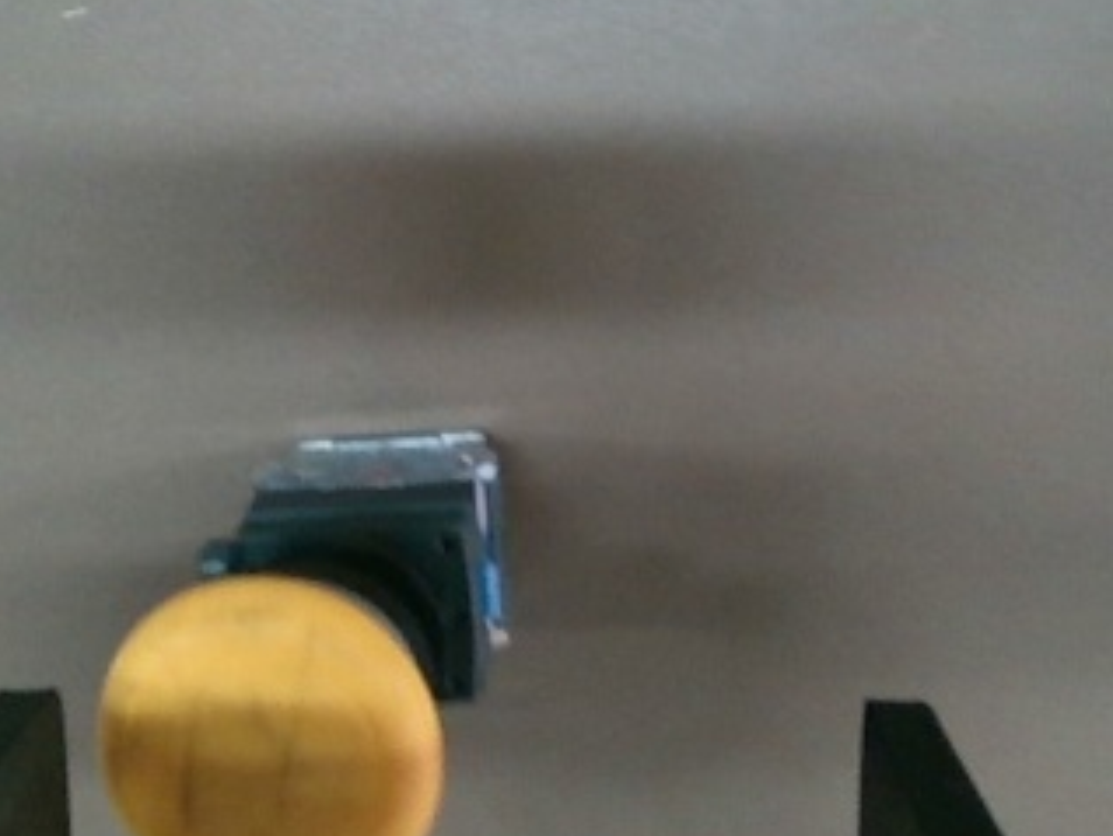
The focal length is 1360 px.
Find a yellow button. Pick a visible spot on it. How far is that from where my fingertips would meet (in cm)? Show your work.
Where the fingertips would meet: at (476, 736), depth ≈ 16.4 cm
Yellow button: at (264, 718), depth ≈ 14.4 cm
Forward = object depth - fingertip depth = 14.4 - 16.4 = -2.0 cm
Right of the fingertips ≈ -2.1 cm
Down from the fingertips ≈ -0.9 cm
Distance = sqrt(forward^2 + right^2 + down^2) = sqrt((-2.0)^2 + (-2.1)^2 + (-0.9)^2) = 3.0 cm
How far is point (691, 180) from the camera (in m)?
0.22
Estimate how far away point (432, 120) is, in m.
0.21
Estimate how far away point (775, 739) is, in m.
0.23
